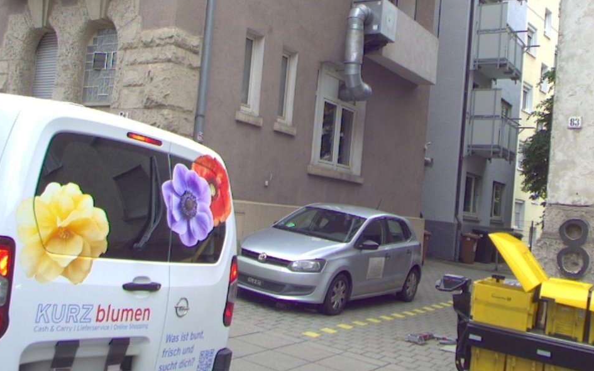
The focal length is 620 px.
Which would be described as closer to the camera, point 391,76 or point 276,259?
point 276,259

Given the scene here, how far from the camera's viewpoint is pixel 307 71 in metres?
11.2

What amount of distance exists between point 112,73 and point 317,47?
385 cm

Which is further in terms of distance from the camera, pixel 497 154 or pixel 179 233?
pixel 497 154

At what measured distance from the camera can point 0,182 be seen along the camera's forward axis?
2.52 meters

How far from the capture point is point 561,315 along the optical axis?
447cm

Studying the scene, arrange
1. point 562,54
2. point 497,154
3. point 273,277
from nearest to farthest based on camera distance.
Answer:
point 562,54 → point 273,277 → point 497,154

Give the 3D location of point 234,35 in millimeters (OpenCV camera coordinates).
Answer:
(-956, -2215, 9541)

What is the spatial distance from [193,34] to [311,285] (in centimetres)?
377

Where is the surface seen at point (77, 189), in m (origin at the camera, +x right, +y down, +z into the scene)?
(-0.95, 0.01, 2.74)

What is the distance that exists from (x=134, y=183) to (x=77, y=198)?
154 centimetres

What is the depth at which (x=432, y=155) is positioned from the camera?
19.9 metres

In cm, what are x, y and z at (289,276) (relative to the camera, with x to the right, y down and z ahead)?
(-9, 113, 800)

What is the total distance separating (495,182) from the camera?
76.2 feet

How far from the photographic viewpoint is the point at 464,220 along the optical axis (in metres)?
20.3

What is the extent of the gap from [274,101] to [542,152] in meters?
15.0

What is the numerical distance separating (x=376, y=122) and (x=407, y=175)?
6.72ft

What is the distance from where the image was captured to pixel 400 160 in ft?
48.5

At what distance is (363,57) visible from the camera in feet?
39.2

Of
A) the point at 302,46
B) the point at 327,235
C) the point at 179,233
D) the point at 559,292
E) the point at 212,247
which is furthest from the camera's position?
the point at 302,46

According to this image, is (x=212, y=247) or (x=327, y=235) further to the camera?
(x=327, y=235)

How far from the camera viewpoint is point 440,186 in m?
19.7

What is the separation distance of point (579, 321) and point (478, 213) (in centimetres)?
1794
